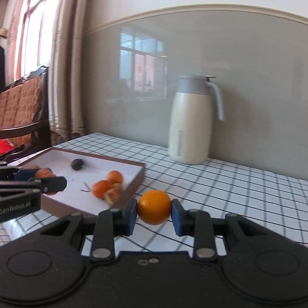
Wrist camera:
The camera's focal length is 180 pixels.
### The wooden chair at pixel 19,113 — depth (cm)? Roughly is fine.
104 cm.

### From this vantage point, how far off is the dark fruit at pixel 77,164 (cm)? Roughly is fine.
47 cm.

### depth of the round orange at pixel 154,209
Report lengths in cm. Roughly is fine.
13 cm.

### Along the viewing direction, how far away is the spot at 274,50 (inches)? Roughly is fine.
16 in.

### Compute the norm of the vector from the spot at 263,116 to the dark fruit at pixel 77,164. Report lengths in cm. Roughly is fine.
59 cm.

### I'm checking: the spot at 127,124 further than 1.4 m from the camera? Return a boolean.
False

